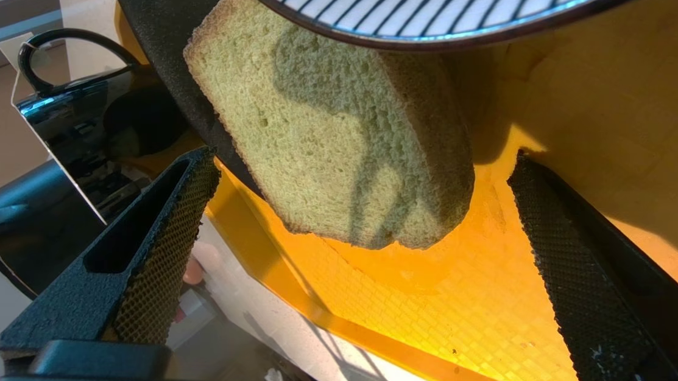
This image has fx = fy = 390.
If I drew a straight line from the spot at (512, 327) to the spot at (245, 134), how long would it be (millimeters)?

145mm.

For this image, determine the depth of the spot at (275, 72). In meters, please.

0.132m.

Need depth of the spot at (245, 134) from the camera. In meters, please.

0.182m.

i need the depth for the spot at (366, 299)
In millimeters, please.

268mm.

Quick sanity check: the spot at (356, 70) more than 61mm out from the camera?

Yes.

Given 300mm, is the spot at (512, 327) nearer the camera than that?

Yes.

